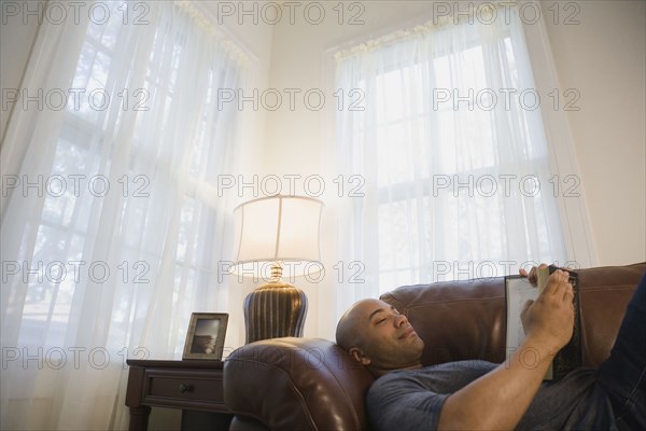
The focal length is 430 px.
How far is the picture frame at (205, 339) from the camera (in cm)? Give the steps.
Endpoints: (205, 312), (205, 359)
True size: about 19.9 cm
Size in pixels = 359 - 312 = 47 px
Depth = focal length * true size / size in pixels = 430 * 19.9 / 47 = 182.1 cm
